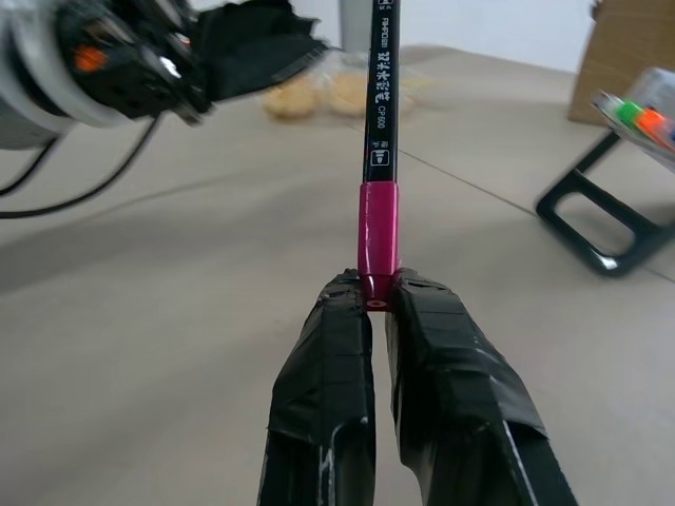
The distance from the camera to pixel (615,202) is 23.5cm.
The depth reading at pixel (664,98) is 19.6cm.
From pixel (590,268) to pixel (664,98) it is 9.2cm.
